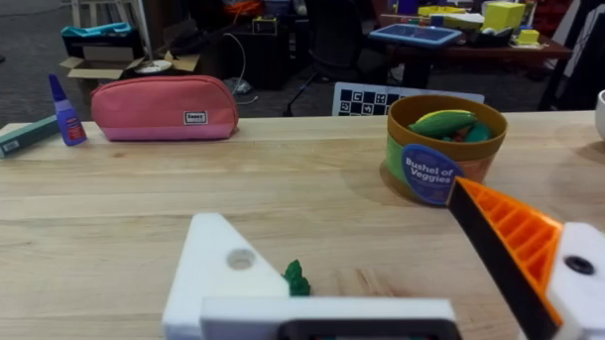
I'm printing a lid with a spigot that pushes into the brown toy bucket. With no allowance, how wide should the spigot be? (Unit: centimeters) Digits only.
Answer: 13.2
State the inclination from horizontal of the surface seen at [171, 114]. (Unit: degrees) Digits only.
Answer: 78
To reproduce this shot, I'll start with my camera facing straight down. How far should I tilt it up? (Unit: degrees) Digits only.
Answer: 57
